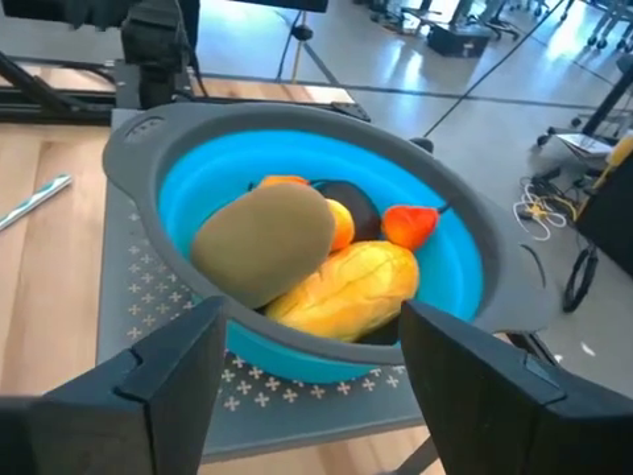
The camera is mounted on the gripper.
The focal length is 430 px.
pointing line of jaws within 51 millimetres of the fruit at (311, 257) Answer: yes
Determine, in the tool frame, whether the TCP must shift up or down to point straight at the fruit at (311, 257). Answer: down
